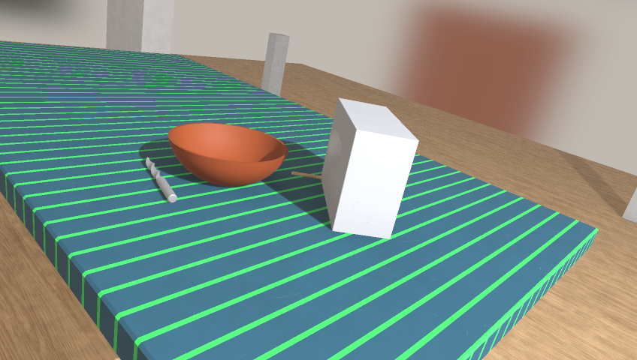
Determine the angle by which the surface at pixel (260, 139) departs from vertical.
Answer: 21°
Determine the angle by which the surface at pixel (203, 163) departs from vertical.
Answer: 22°
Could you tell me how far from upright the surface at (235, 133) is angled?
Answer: 21°
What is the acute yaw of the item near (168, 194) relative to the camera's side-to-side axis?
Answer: 58°
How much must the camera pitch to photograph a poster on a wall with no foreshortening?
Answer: 21°
